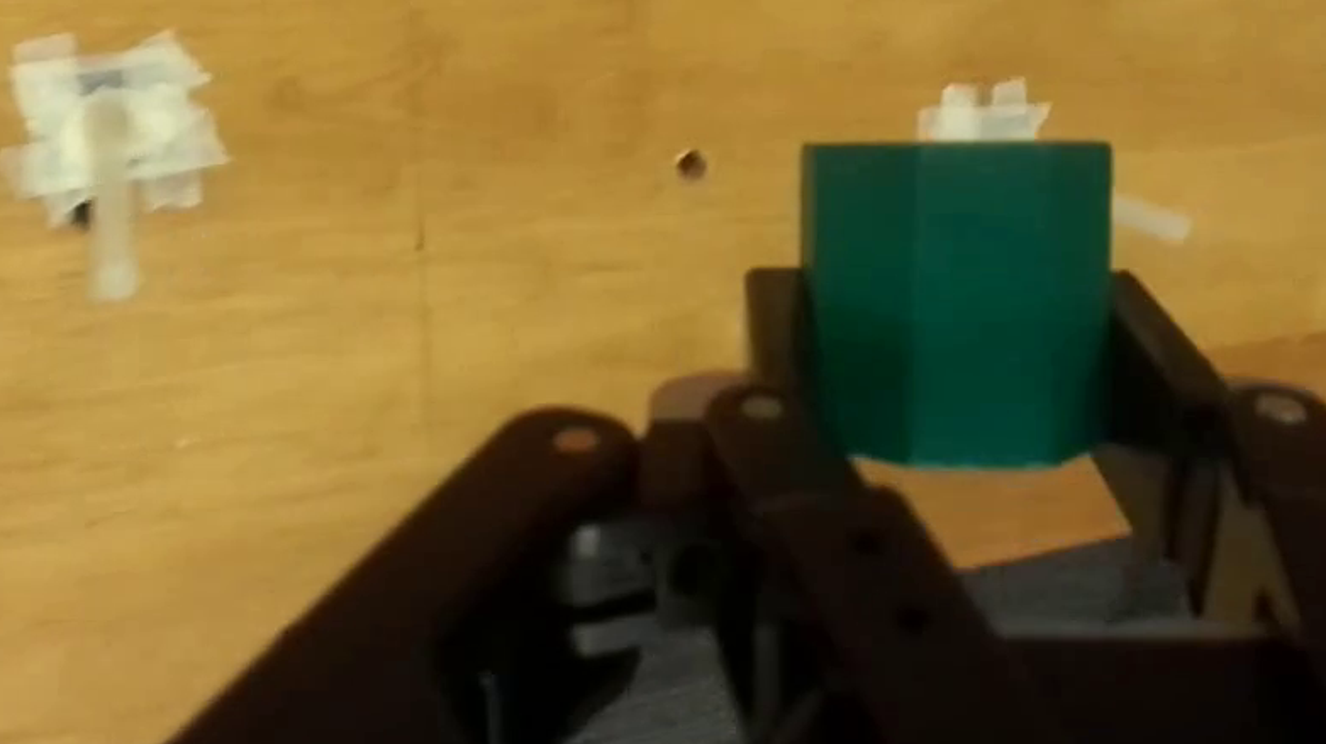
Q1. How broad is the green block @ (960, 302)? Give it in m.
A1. 0.036 m

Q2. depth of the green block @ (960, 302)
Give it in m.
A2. 0.145 m

